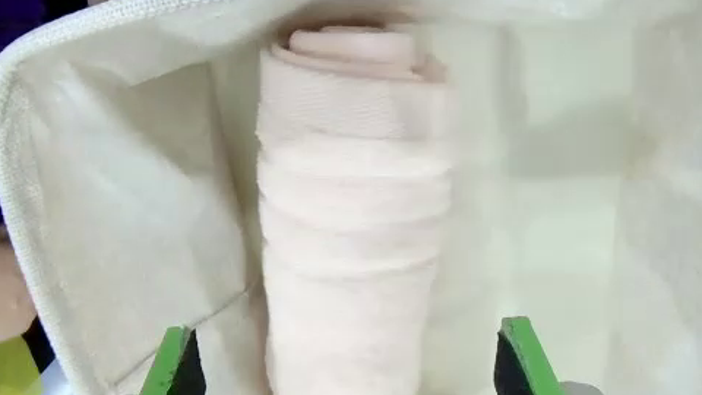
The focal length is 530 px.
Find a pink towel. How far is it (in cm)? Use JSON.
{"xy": [351, 269], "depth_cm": 19.3}
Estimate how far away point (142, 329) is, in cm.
20.3
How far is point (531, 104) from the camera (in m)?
0.217
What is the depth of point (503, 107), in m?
0.221
